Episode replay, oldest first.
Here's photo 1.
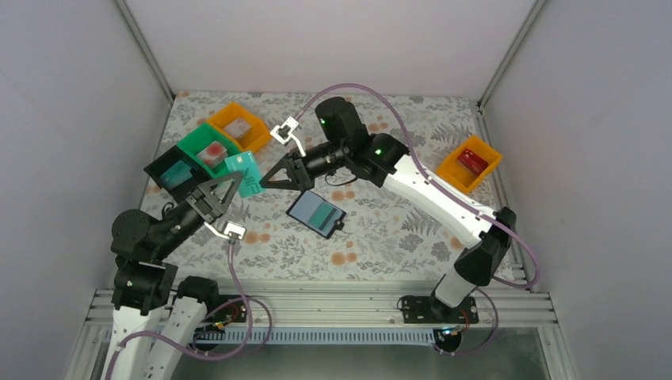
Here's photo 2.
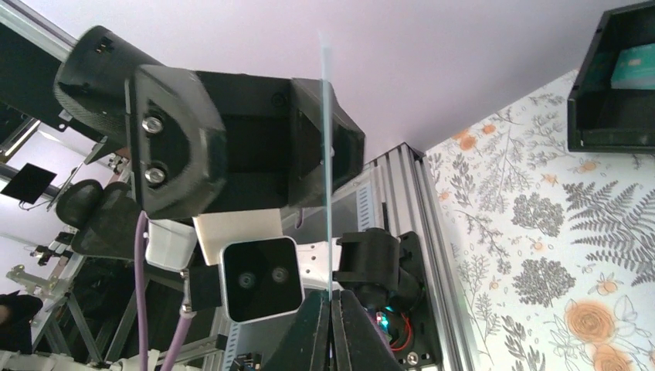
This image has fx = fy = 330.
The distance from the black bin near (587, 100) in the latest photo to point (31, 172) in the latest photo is 361 cm.
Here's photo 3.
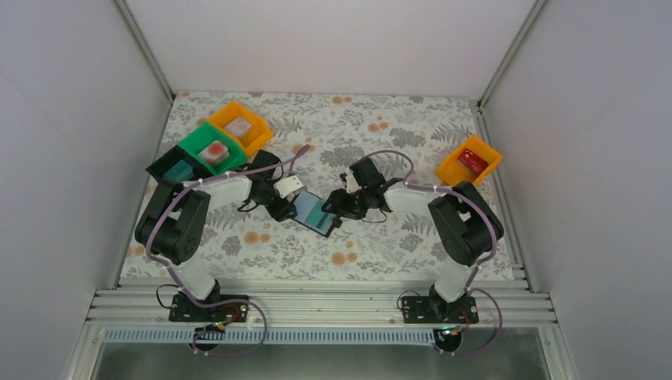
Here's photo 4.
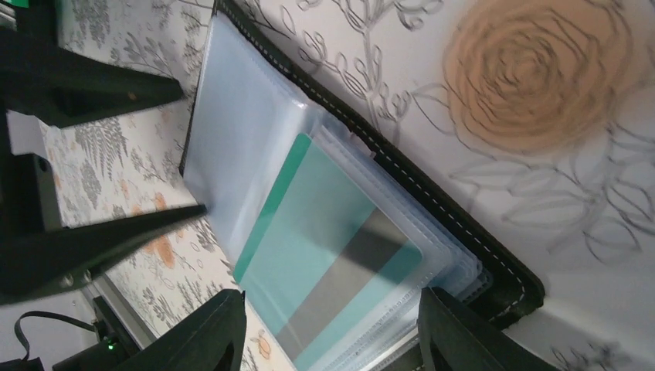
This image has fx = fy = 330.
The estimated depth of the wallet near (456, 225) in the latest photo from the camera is 9 cm.
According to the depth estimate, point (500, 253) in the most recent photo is 9 cm from the camera.
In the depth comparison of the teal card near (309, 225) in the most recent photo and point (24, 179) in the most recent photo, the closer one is the teal card near (309, 225) in the most recent photo.
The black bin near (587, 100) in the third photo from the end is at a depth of 41 cm.
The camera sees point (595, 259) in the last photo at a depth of 7 cm.
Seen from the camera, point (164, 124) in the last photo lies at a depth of 20 cm.
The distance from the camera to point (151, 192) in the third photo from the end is 14 cm.
